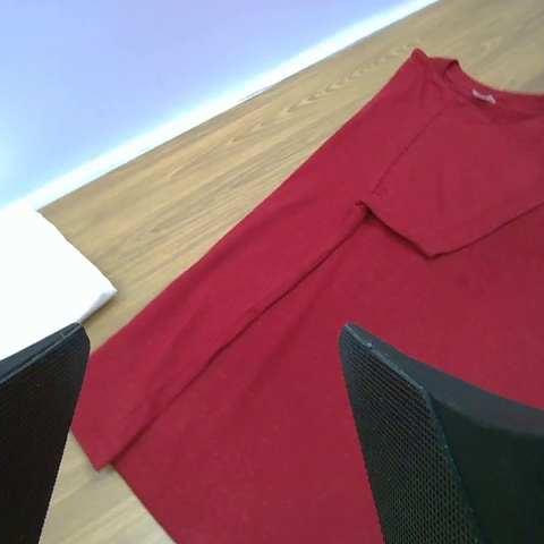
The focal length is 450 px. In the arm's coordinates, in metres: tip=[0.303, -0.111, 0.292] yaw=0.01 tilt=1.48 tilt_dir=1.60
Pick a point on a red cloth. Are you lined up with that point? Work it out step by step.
Red cloth: at (432, 227)
Where the gripper would land if lowered straight down: (282, 483)
Gap right in the image ≈ 0.178 m
Gap up in the image ≈ 0.245 m
Image right, in the arm's axes = (cos(yaw), sin(yaw)) = (cos(0.01), sin(0.01)) = (1.000, 0.010)
Image up, in the arm's axes = (-sin(yaw), cos(yaw)) = (-0.010, 1.000)
Move = gap right × image right + gap up × image up = 0.178 × (1.000, 0.010) + 0.245 × (-0.010, 1.000) = (0.176, 0.247) m
New position = tip + move = (0.303, -0.111) + (0.176, 0.247) = (0.479, 0.136) m
Distance to move = √(0.176² + 0.247²) = 0.303 m
Lined up (within 0.02 m)? 0.303 ≥ 0.02, so no
